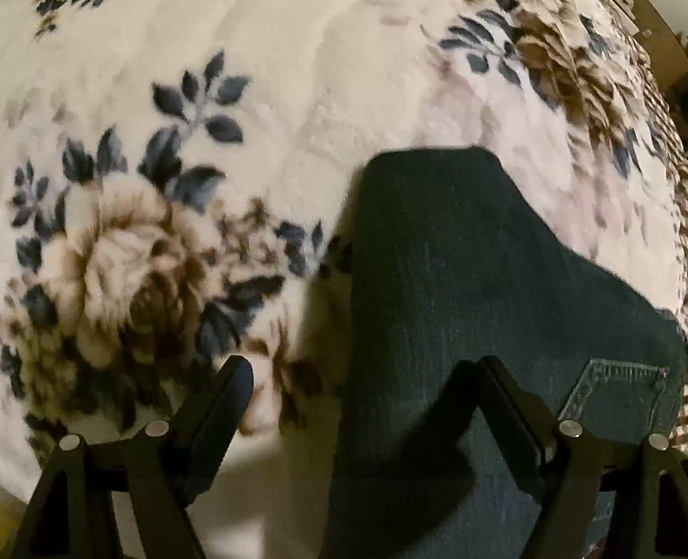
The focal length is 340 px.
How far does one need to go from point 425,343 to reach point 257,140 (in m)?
0.11

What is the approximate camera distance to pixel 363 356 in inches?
4.80

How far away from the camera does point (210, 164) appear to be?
13.7cm

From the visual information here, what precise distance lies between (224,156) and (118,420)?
0.14 m

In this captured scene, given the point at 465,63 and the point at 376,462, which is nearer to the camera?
the point at 376,462

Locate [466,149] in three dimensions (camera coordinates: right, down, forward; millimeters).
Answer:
(61, -65, 153)

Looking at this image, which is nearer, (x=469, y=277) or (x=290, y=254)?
(x=469, y=277)

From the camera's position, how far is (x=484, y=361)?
4.16 inches

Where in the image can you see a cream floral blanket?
[225,57]

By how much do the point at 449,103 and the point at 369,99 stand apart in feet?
0.15

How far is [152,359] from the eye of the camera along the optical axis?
135mm

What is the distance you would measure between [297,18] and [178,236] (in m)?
0.13

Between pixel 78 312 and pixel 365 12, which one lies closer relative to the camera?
pixel 78 312

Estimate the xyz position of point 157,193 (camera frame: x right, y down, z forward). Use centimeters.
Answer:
(-8.5, -3.8, 13.2)

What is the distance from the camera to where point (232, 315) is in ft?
0.48

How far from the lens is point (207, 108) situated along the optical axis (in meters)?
0.13

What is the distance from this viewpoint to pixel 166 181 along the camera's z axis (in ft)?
0.43

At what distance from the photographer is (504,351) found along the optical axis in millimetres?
121
